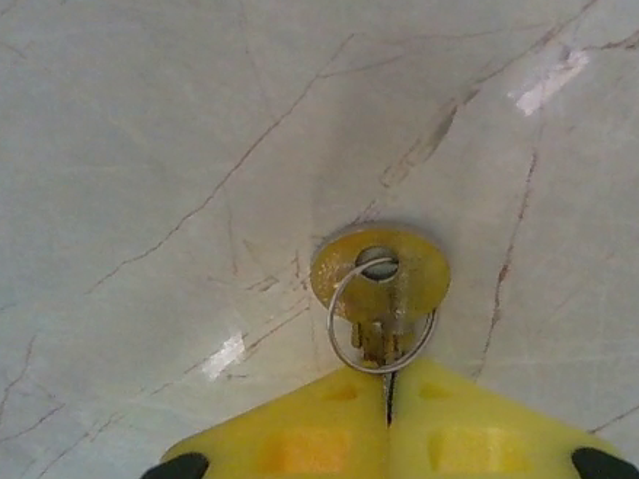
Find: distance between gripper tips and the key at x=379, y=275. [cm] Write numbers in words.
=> two centimetres
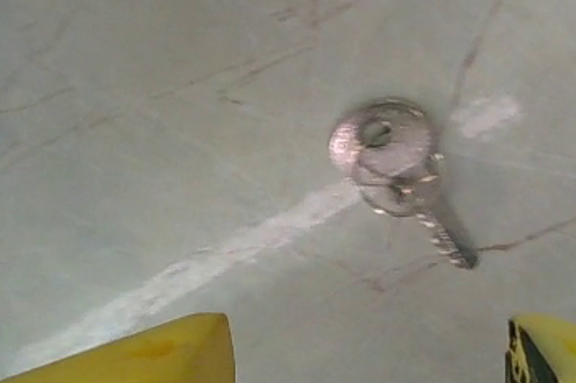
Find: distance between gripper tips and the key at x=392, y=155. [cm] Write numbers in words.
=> four centimetres
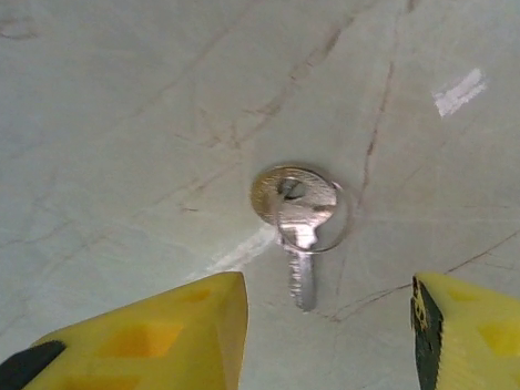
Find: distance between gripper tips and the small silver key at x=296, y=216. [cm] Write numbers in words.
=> two centimetres
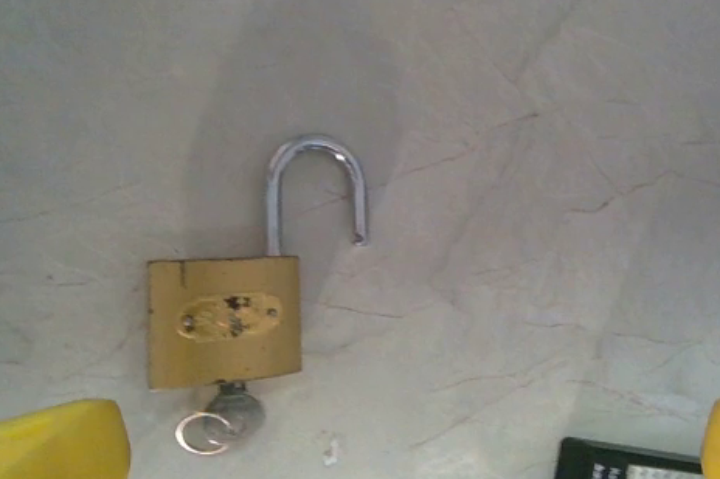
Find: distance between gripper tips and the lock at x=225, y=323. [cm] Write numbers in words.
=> eleven centimetres
